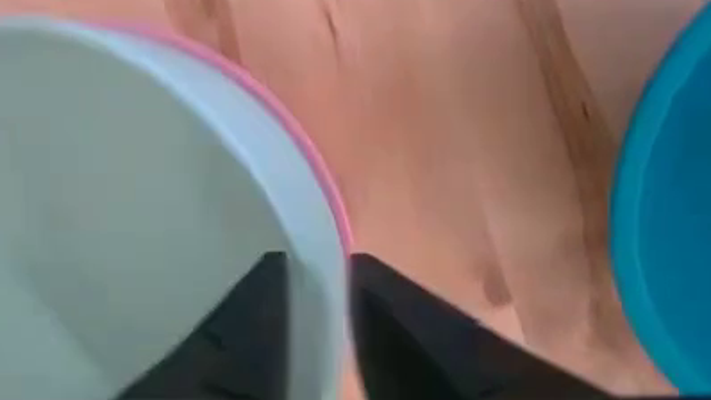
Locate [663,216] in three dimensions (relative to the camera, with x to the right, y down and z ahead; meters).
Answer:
(0.093, 0.005, 0.192)

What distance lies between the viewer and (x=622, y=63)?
0.213m

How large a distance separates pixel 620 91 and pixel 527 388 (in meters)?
0.177

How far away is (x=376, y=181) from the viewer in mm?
226

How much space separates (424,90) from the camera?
217 millimetres

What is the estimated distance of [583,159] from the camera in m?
0.222

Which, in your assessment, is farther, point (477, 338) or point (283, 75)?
point (283, 75)

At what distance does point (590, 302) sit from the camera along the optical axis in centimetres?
23.6

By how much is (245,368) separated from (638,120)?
0.130m

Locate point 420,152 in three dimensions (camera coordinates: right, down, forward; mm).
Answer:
(23, -18, 223)

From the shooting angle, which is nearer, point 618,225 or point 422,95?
point 618,225

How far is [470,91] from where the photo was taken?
0.217 m

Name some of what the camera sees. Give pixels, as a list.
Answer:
- pink bowl (309,152)

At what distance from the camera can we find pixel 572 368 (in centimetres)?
24.4

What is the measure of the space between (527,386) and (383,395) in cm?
2.9

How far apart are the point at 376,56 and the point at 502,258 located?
0.297ft

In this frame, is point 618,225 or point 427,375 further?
point 618,225

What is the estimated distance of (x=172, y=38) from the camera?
0.213 meters
